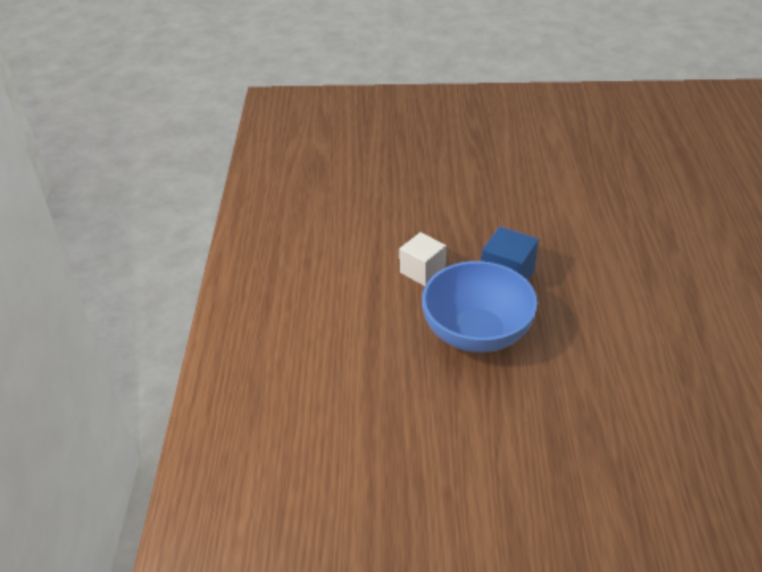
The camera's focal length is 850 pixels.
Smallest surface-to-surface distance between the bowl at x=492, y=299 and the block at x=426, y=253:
22 mm
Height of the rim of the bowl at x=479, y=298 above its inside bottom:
31 mm
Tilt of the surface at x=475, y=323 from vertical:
90°
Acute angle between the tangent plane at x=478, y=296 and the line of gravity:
52°
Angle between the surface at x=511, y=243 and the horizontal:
0°
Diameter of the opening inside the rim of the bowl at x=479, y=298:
83 mm
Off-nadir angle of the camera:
48°
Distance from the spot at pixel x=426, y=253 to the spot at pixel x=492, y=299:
67 mm
